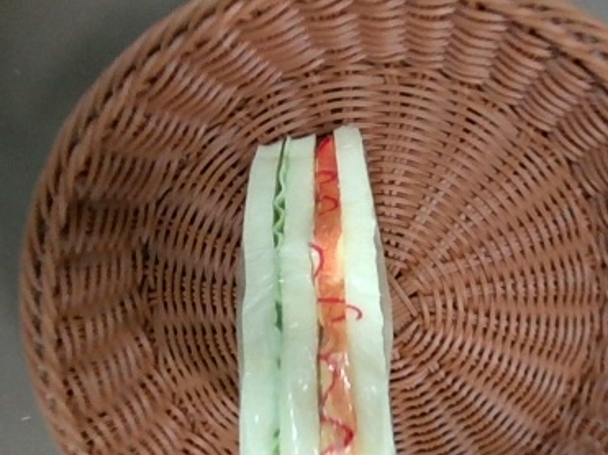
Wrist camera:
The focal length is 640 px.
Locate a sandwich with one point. column 317, row 331
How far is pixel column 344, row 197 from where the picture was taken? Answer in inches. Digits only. 9.8
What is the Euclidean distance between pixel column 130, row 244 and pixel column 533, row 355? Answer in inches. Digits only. 7.7
